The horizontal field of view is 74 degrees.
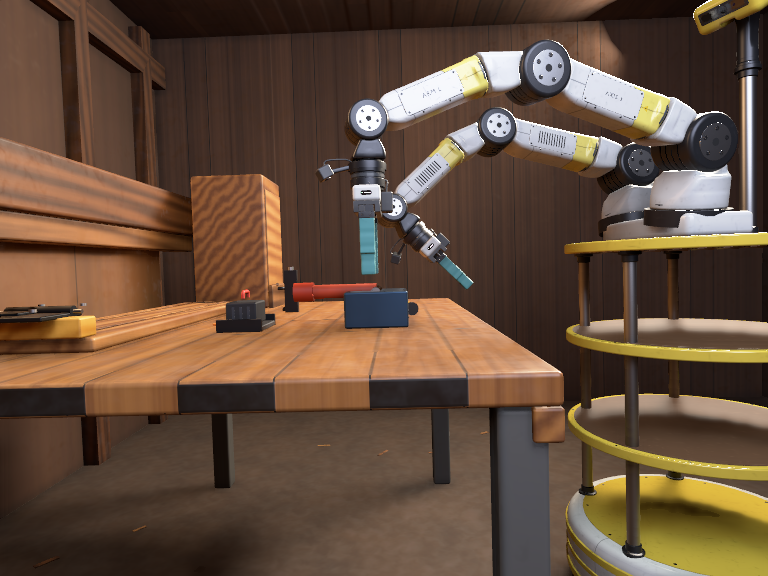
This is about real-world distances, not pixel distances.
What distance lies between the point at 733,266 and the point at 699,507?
224.2 centimetres

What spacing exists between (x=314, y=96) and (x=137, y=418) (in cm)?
208.9

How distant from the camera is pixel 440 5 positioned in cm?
277.7

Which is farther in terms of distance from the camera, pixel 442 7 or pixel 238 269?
pixel 442 7

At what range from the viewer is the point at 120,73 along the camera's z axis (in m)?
2.71

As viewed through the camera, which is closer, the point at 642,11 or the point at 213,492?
the point at 213,492

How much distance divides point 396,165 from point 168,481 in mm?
2049

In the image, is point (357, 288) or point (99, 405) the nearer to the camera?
point (99, 405)

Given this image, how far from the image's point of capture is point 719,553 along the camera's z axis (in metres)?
1.13

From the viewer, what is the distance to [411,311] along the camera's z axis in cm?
137.7

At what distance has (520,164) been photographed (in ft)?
10.04

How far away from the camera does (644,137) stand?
1.05 meters

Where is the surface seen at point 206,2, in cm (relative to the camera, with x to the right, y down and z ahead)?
(-92.4, -148.6, 267.3)

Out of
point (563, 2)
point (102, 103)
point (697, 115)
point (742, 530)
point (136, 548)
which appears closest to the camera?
point (697, 115)

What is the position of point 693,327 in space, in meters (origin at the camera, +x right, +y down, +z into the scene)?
(0.794, 0.101, 1.317)

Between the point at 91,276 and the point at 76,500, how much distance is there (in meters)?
1.07

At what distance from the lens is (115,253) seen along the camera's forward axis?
4.967ft

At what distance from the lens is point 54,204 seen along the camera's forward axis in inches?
45.01

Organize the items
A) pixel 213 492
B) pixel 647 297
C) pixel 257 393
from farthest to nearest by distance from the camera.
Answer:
pixel 647 297
pixel 213 492
pixel 257 393

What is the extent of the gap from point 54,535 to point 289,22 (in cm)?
268.4

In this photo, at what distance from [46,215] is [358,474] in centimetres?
149.0

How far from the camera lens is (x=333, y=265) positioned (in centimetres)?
311.4

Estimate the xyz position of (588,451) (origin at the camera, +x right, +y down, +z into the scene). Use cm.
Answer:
(56.9, 45.5, 142.9)
